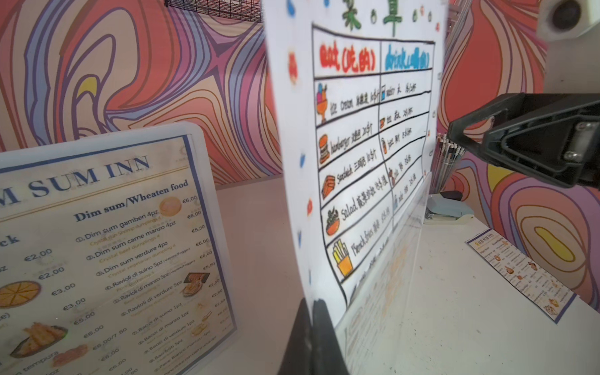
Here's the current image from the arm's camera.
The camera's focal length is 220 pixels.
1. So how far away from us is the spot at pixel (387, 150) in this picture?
13.9 centimeters.
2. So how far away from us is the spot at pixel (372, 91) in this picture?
11.3 centimeters.
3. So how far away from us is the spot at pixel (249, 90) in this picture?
53.9 centimeters.
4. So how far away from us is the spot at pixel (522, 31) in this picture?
53.7 centimeters.
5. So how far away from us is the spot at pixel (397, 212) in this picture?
16.4 centimeters.
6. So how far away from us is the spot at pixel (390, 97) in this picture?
12.9 centimeters.
